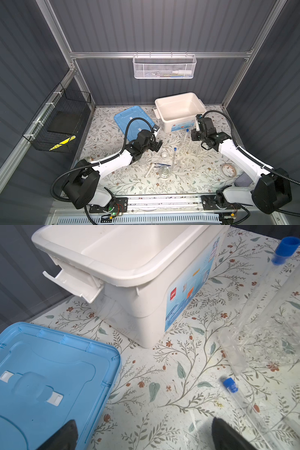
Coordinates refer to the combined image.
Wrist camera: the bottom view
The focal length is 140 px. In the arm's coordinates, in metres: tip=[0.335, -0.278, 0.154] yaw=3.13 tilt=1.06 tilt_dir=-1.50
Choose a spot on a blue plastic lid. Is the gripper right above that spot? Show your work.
Blue plastic lid: pixel (29, 378)
Spot straight below the gripper: (156, 438)
Offset right in the image ≈ -0.256 m
Offset up in the image ≈ 0.102 m
Image right, in the arm's axes = (cos(yaw), sin(yaw)) = (cos(3.13), sin(3.13)) = (-1.000, 0.012)
Image up, in the arm's axes = (-sin(yaw), cos(yaw)) = (-0.012, -1.000)
Move = offset right × image right + offset up × image up = -0.256 × (-1.000, 0.012) + 0.102 × (-0.012, -1.000) = (0.255, -0.105) m
Target = tip + move = (0.335, -0.278) + (0.255, -0.105) = (0.590, -0.383) m
Length of the move = √(0.255² + (-0.105)²) = 0.276 m
Lined up (within 0.02 m)? 0.276 ≥ 0.02, so no
